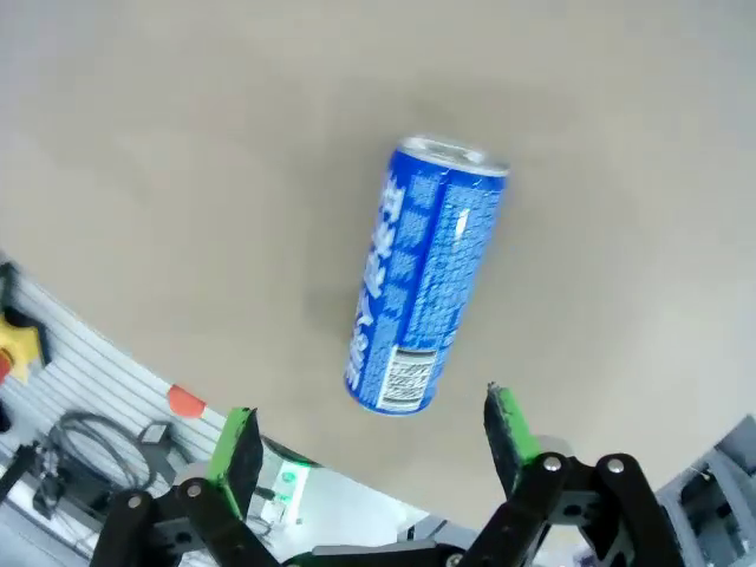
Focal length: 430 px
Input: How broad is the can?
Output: 5.1 centimetres.
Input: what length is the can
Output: 14.2 centimetres.
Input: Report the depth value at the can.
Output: 17.9 centimetres.
